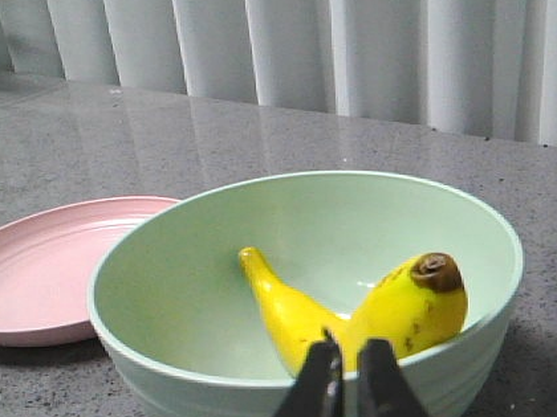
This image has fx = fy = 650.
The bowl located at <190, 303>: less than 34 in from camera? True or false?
true
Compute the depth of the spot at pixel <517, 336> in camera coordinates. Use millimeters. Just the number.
376
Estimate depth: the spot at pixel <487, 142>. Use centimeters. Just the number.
68.9
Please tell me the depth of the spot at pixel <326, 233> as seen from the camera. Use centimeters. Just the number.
39.1
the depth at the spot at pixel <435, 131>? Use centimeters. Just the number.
74.1
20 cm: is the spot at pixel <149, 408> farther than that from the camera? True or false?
true
